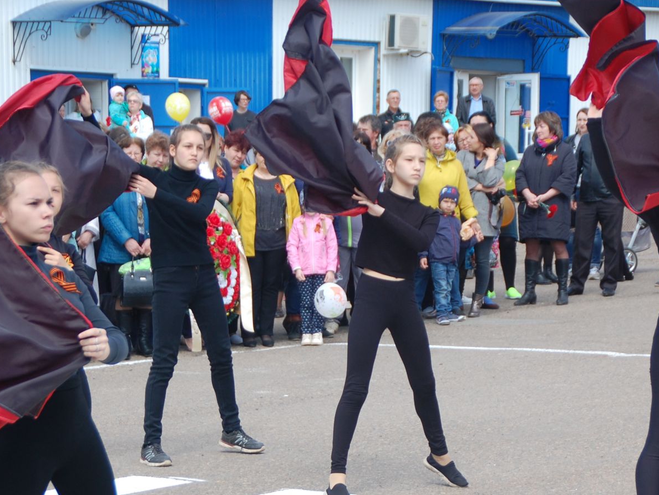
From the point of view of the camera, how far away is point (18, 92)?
22.0ft

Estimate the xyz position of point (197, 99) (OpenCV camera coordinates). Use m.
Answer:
(-2.27, -2.54, 22.82)

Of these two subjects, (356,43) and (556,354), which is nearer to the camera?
(556,354)

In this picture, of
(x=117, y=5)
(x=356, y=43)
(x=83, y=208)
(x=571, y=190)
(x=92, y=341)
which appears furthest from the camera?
(x=356, y=43)

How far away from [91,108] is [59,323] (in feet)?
12.3

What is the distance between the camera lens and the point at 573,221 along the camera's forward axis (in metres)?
17.9

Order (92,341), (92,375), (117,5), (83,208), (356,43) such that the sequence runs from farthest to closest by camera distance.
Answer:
1. (356,43)
2. (117,5)
3. (92,375)
4. (83,208)
5. (92,341)

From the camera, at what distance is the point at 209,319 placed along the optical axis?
27.3 ft

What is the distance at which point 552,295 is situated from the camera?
16.9 meters

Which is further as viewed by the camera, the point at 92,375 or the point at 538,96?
the point at 538,96

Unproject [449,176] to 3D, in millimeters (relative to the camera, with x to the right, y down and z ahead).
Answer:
(1230, -724, 13637)

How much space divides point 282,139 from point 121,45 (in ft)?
49.5

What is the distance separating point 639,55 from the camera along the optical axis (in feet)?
19.9

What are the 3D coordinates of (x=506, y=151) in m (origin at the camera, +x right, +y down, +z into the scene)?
(2.56, -1.39, 19.21)

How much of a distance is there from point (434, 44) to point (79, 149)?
19.7 metres

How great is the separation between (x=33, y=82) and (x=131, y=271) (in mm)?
5922

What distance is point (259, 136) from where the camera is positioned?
745cm

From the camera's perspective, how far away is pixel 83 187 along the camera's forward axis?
6754 mm

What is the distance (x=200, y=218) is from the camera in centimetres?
821

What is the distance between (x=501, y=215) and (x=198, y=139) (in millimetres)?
7592

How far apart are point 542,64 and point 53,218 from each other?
23.4 m

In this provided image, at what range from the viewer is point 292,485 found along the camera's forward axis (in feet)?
25.3

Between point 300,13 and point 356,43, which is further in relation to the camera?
point 356,43
